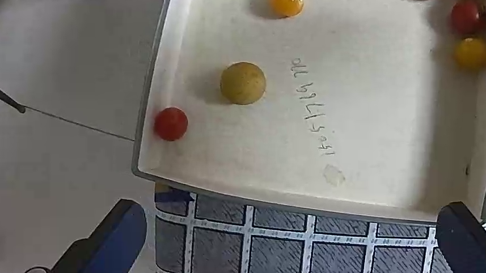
### Using top-left origin pixel coordinates, which of the yellow fruit located at x=243, y=82 or the red tomato located at x=170, y=123 has the minimum vertical coordinate?
The yellow fruit.

### Which of the yellow fruit located at x=243, y=82 or the red tomato located at x=170, y=123 does not have the other one to its right, from the camera's view?
The yellow fruit.

### If this photo were rotated 90 degrees clockwise, would the red tomato located at x=170, y=123 be below or above the yellow fruit located at x=243, y=82?
Above.

